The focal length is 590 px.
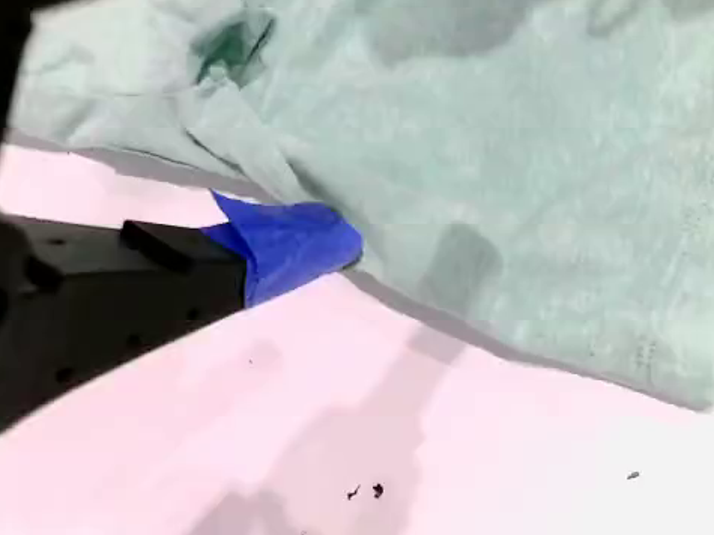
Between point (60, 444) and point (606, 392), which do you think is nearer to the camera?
point (606, 392)

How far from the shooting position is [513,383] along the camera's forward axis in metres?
0.126

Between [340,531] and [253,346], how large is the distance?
1.97 inches

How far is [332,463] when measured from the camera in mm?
133

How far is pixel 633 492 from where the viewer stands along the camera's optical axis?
0.111 m

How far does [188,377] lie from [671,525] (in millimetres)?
115

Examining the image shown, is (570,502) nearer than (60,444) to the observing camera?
Yes

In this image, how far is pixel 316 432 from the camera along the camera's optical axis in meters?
0.137

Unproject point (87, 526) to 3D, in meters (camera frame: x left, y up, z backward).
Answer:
(0.068, -0.066, -0.151)

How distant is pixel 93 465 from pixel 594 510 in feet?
0.408

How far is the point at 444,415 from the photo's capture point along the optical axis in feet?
0.425

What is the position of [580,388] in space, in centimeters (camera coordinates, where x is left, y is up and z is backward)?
(-4.7, -2.5, -12.1)

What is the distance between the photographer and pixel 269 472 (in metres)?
0.138

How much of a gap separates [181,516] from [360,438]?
1.91 inches

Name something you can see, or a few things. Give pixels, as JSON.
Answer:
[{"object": "cloth", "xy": [546, 137]}]

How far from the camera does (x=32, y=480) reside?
16.4cm

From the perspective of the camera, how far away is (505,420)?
12.5cm
